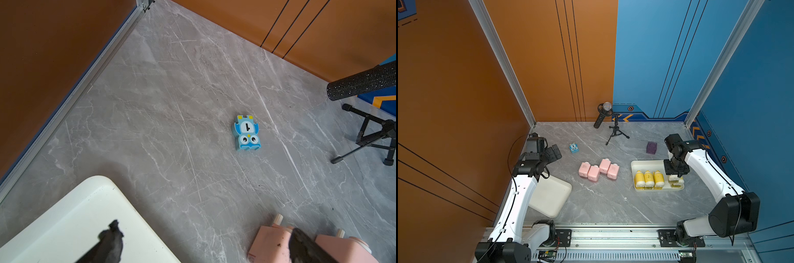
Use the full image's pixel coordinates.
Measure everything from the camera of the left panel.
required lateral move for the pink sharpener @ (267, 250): right
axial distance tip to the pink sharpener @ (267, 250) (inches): 3.8
